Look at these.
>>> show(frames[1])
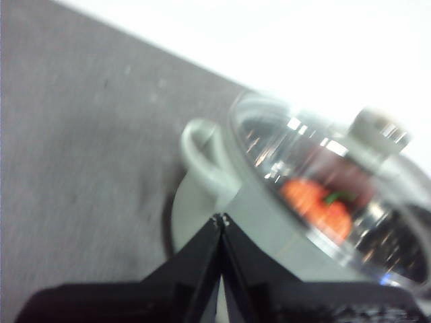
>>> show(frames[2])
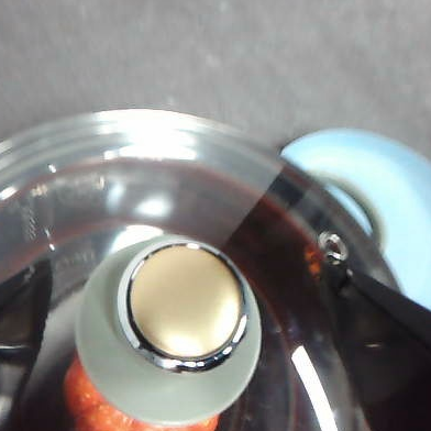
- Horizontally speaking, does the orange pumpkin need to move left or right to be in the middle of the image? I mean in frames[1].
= left
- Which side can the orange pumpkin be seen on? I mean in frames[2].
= left
